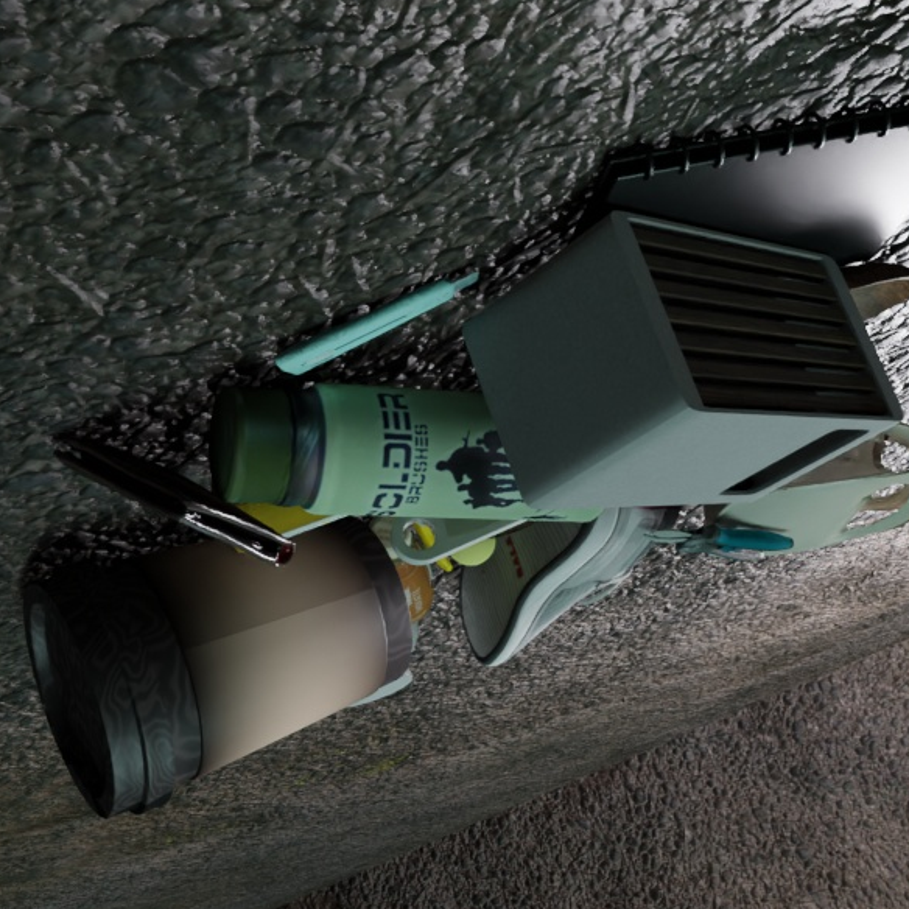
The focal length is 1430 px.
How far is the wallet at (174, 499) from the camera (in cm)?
81.6
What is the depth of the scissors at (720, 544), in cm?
117.0
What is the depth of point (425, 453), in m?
0.790
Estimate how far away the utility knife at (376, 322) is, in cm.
77.4
